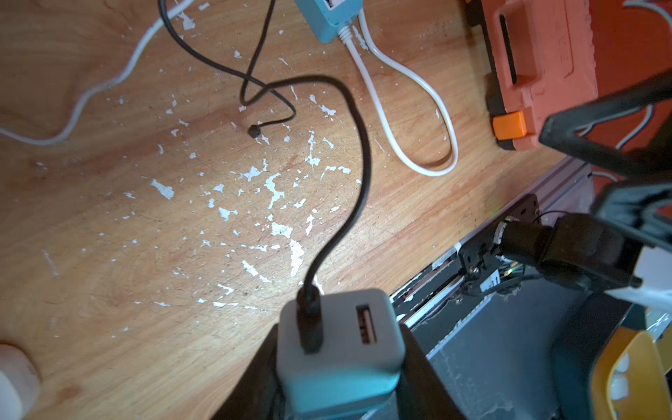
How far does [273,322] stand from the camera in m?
0.261

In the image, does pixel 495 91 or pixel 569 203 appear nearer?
pixel 495 91

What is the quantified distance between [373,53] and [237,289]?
0.291m

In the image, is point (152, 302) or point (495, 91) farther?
point (495, 91)

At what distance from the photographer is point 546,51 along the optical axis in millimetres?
324

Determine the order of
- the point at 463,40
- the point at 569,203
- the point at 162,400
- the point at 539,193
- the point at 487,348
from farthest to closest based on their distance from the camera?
the point at 569,203 > the point at 539,193 > the point at 487,348 > the point at 463,40 > the point at 162,400

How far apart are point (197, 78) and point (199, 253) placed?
153 mm

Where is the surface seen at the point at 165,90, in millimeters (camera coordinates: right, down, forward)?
(-153, -92, 206)

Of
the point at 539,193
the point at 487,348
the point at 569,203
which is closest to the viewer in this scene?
the point at 487,348

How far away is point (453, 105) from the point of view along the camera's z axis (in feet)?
1.116

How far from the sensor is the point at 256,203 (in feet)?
0.800

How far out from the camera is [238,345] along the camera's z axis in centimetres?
24.8

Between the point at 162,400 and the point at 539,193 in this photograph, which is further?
the point at 539,193

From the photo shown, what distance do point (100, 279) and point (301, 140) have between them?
0.692 ft

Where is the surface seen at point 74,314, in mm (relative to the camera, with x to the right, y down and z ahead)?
(-219, 86, 194)

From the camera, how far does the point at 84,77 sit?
18.5cm

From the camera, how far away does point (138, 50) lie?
196 millimetres

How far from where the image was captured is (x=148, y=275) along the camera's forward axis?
0.695 feet

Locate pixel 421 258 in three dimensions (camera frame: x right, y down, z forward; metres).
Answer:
(0.118, 0.074, 0.339)

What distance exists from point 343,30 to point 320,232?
0.207 m

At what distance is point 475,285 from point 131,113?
1.569ft

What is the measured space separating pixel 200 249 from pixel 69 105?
0.142 m

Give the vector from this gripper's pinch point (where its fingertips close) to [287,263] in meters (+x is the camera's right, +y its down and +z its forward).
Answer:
(-0.058, 0.012, 0.167)

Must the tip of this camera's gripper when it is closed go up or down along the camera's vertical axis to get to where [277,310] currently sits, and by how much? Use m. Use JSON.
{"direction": "down", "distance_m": 0.062}

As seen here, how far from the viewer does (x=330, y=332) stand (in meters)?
0.079

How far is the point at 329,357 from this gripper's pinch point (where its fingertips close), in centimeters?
2.3

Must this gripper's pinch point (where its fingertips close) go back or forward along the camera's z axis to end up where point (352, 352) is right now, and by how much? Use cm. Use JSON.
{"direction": "back", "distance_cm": 2.1}
